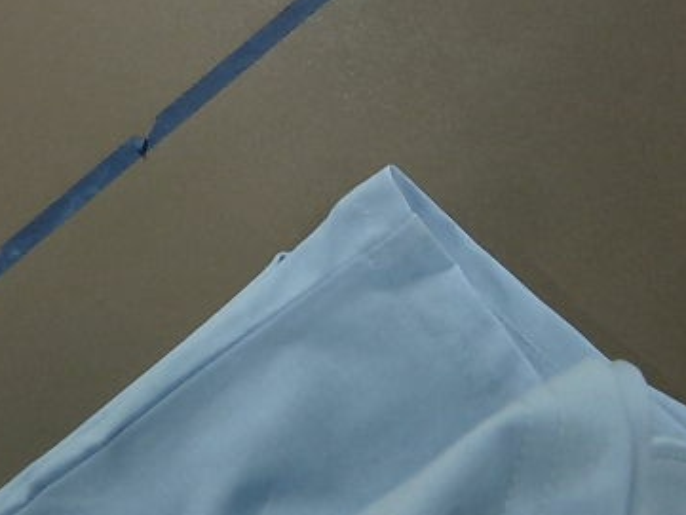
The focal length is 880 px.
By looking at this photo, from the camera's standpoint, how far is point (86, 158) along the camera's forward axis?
0.34 metres

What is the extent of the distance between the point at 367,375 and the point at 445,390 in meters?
0.03

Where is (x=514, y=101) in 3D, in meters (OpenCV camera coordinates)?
(0.059, -0.054, 0.308)

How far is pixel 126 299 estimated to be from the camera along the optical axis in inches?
12.39

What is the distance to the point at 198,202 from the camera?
320 mm

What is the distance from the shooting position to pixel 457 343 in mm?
288

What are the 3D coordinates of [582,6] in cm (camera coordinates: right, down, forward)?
(8.4, -8.8, 31.4)

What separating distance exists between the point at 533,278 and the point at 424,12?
0.11m

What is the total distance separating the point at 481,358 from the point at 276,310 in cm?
6.9

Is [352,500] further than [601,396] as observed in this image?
Yes

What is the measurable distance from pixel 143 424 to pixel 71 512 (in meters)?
0.04

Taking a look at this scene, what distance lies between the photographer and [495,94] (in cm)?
31.1

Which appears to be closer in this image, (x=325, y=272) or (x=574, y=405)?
(x=574, y=405)

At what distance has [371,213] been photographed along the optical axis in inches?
11.96

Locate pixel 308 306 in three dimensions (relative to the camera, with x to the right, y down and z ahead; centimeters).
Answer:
(-1.2, 1.7, 29.9)

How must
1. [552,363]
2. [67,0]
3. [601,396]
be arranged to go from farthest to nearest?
1. [67,0]
2. [552,363]
3. [601,396]

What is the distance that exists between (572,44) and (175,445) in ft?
0.63

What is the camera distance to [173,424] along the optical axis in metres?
0.30

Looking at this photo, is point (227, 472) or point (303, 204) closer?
point (227, 472)

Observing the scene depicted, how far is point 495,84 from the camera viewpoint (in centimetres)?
31.2

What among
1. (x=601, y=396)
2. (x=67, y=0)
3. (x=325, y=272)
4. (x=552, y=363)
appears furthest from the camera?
(x=67, y=0)

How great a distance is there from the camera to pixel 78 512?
0.29 meters

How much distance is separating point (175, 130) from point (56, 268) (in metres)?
0.07
